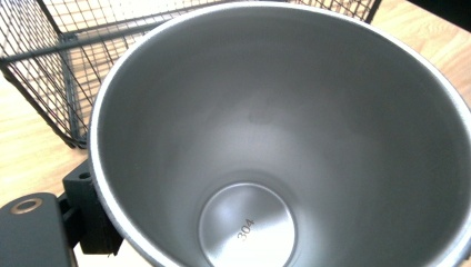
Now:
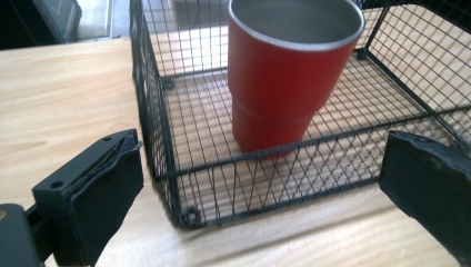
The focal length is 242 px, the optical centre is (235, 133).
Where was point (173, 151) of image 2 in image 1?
[75, 93]
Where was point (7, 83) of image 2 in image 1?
out of view
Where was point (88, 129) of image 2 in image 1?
out of view
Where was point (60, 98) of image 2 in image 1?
out of view
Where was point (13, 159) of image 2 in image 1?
out of view
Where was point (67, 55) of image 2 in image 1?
out of view
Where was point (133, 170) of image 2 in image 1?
on the gripper
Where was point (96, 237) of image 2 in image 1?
on the gripper
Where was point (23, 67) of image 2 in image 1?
out of view
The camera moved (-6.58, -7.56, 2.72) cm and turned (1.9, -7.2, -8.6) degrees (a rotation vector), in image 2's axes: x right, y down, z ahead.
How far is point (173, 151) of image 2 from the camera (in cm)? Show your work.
Match in image 1: (75, 93)
Lens distortion: small
With the camera's turn undone = (75, 93) rotated by (-1.9, 7.2, 8.6) degrees = (123, 84)
Shift in y = 84 − 151 = -67 px
Pixels from centre = 84 − 133 = -49 px
Depth = (focal length × move down − pixels from centre × move ahead) ÷ shift = (242 × (-7.56) − (-49) × 2.72) ÷ (-67) = (-1829.52 − (-133.28)) ÷ (-67) = -1696.24 ÷ (-67) = 25.3 cm
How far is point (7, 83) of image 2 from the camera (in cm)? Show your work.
Match in image 1: out of view, so can't triangulate
Estimated depth ≈ 30.9 cm
